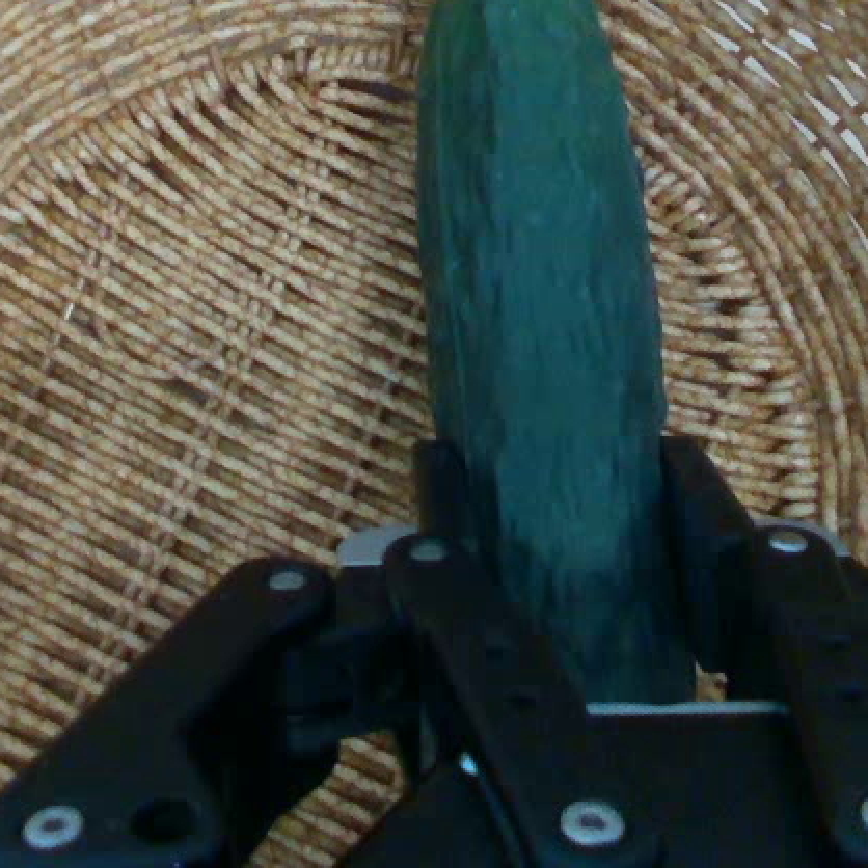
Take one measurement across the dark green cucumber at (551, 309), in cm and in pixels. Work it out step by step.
True size ≈ 3.5 cm
Opposite edges: (426, 320), (656, 301)
Size in pixels = √((656 − 426)² + (320 − 301)²) = 231 px
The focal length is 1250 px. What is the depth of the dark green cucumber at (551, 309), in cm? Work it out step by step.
Depth = focal length × true size ÷ size in pixels = 1250 × 3.5 ÷ 231 = 18.9 cm
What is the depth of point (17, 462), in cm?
23.9
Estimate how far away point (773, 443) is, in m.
0.23
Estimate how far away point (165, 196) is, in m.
0.24
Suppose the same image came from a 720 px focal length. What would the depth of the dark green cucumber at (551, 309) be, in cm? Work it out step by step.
Depth = focal length × true size ÷ size in pixels = 720 × 3.5 ÷ 231 = 10.9 cm
